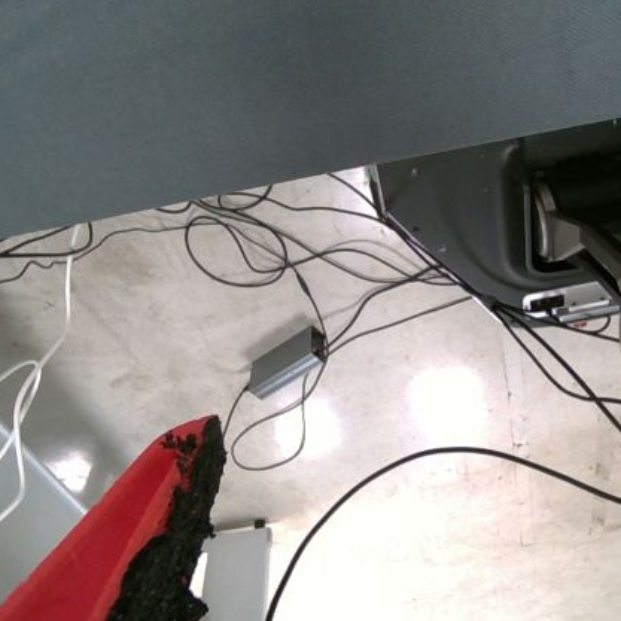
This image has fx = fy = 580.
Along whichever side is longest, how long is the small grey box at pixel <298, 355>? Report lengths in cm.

About 23.4 cm.

